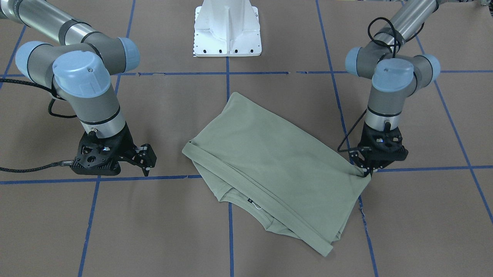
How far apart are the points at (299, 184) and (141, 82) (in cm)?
66.3
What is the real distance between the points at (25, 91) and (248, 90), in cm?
77.6
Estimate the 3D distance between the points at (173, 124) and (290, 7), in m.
0.736
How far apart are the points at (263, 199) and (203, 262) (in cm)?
24.1
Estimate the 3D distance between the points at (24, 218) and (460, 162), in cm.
136.0
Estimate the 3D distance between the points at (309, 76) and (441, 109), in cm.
49.6
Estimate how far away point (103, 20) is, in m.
1.079
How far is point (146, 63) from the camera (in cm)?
100.2
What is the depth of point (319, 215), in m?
0.782
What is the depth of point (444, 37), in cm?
113.3
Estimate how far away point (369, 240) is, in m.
0.772
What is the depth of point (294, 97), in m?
0.967
